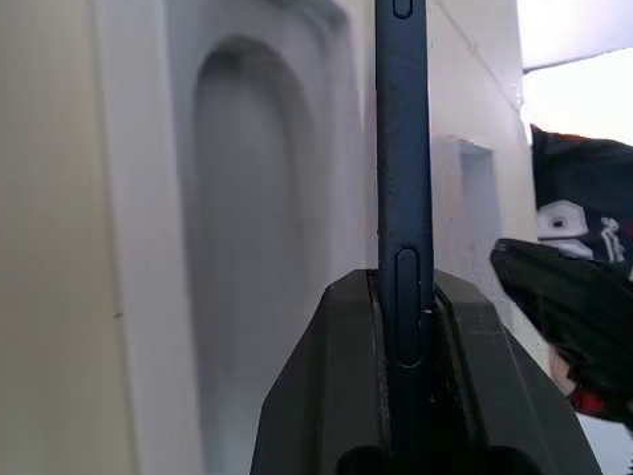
Prompt: Which is the more faraway one, the spot at (116, 266) or the spot at (280, 198)?
[1] the spot at (116, 266)
[2] the spot at (280, 198)
Response: [2] the spot at (280, 198)

Prompt: Please determine how far apart the spot at (417, 49) and the spot at (309, 203) are.
[1] 161 mm
[2] 101 mm
[3] 255 mm
[4] 404 mm
Response: [2] 101 mm

Prompt: The spot at (417, 49) vs the spot at (179, 251): is the first one farther from the camera?
[1] Yes
[2] No
Response: [2] No

